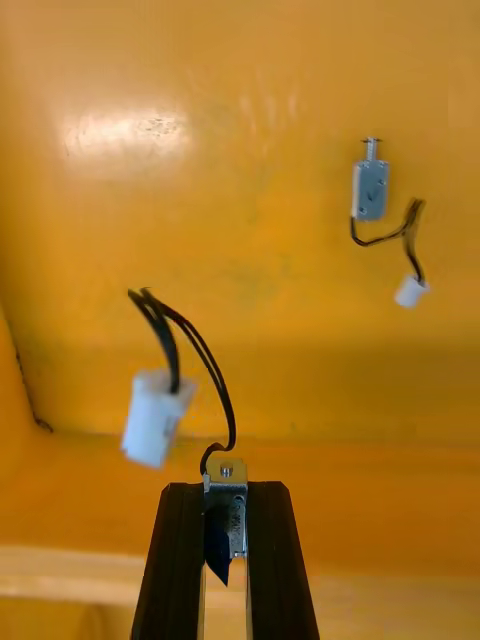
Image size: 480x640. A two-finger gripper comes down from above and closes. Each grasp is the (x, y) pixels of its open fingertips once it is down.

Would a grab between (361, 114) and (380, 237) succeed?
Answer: Yes

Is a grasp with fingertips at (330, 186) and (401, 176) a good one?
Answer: Yes

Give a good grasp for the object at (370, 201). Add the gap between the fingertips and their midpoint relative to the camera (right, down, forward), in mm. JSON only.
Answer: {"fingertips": [[321, 180], [413, 178]], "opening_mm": 34, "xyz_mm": [52, -50, 149]}

